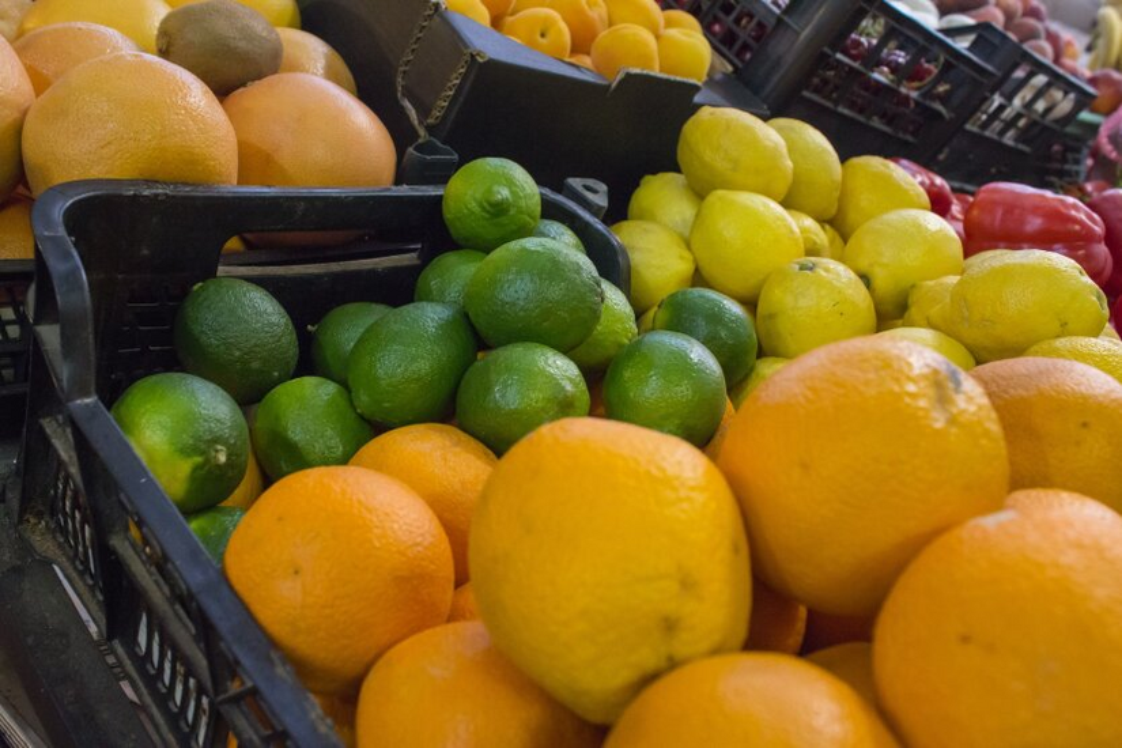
how much farther the red bell pepper at (1038, 226) is than the orange at (860, 467) = 44.8 centimetres.
extra depth of the lemon at (1019, 302) over the green lime at (185, 437) = 13.6 centimetres.
the spot at (626, 384) distance from the green lime at (185, 437) = 16.4 centimetres.
